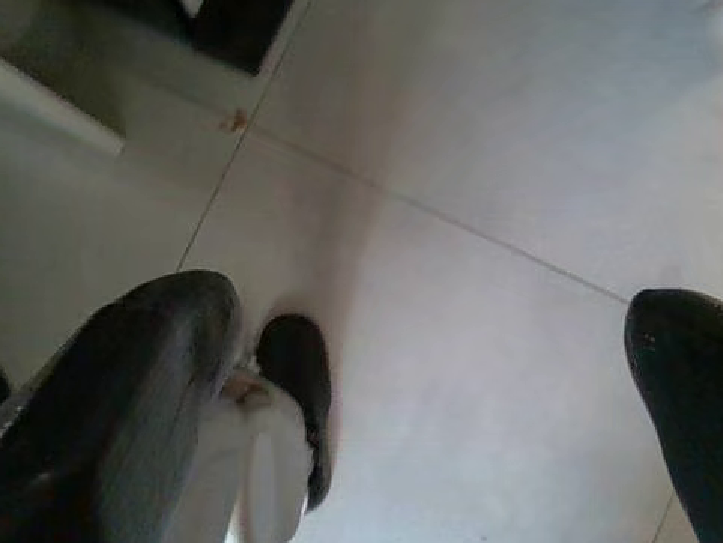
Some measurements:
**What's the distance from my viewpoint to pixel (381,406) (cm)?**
64.8 centimetres

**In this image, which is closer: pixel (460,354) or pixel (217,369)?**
pixel (217,369)

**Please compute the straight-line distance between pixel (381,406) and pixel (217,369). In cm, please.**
56.9 centimetres

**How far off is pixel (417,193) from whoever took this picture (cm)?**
65.3 centimetres

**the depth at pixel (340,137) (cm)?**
65.1 centimetres

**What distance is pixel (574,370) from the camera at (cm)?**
65.4 centimetres

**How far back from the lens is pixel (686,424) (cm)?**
8.2 centimetres

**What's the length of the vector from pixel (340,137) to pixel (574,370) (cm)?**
35.9 centimetres

